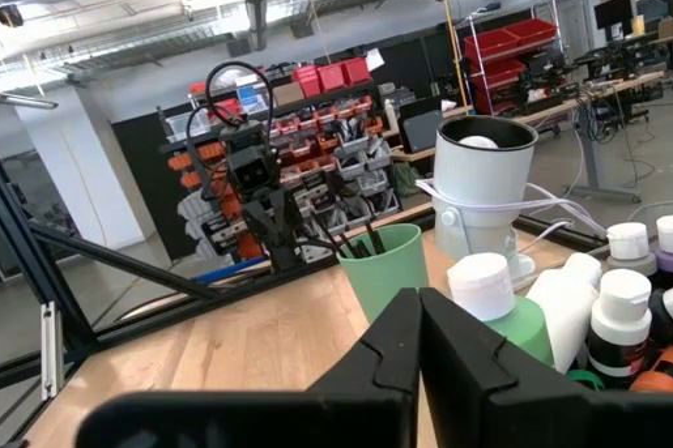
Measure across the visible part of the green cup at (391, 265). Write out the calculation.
Actual size ≈ 7.4 cm
Edges: (352, 284), (422, 251)
Size in pixels = √((422 − 352)² + (284 − 251)²) = 77 px
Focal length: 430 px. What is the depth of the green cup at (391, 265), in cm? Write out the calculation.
Distance from the camera = focal length × actual size ÷ size in pixels = 430 × 7.4 ÷ 77 = 41.3 cm
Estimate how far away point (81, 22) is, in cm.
376.4
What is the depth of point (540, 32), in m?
4.523
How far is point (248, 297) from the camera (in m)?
0.740
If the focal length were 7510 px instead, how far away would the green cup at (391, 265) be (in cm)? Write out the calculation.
Distance from the camera = focal length × actual size ÷ size in pixels = 7510 × 7.4 ÷ 77 = 721.7 cm
